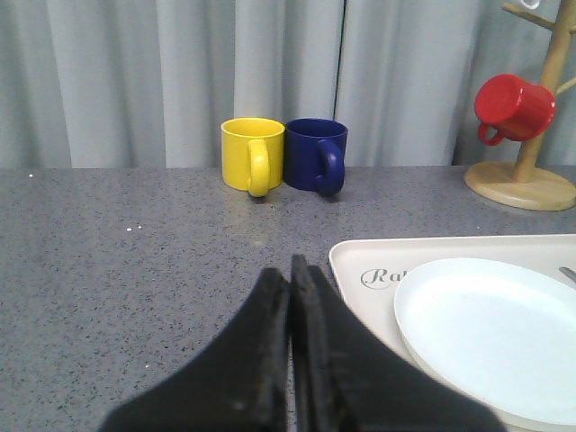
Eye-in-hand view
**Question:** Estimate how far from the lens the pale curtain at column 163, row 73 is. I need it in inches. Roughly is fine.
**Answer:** 24 in

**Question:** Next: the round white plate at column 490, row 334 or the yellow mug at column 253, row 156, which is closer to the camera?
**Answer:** The round white plate

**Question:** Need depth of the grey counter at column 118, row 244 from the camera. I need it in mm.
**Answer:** 481 mm

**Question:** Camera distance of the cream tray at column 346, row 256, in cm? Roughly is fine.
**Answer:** 47 cm

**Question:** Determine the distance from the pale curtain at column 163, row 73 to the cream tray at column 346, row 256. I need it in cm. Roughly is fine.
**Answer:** 36 cm

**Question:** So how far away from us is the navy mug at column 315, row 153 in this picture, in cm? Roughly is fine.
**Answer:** 59 cm

